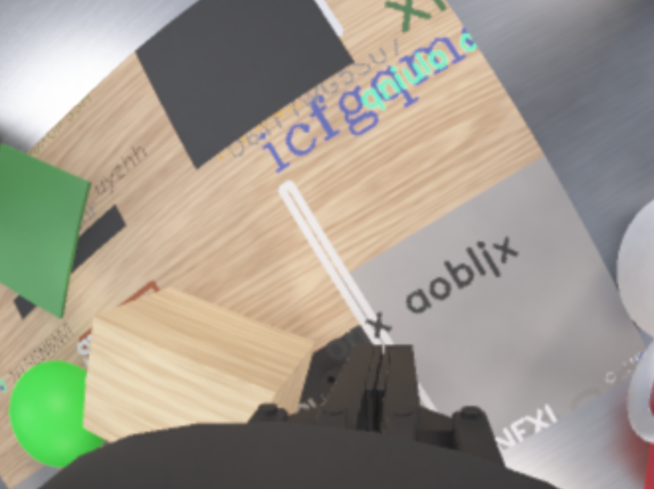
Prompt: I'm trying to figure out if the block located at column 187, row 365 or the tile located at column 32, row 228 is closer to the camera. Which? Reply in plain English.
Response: Out of the block located at column 187, row 365 and the tile located at column 32, row 228, closest to the camera is the block.

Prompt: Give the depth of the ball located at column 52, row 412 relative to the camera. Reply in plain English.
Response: From where the picture was taken, the ball located at column 52, row 412 is about 21.4 centimeters away.

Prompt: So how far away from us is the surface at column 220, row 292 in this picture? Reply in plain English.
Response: In camera coordinates, the surface at column 220, row 292 has a depth of 24.2 centimeters.

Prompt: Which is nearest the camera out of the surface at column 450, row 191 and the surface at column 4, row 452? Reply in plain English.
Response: Measured from the camera, the closer of the surface at column 450, row 191 and the surface at column 4, row 452 is the surface at column 450, row 191.

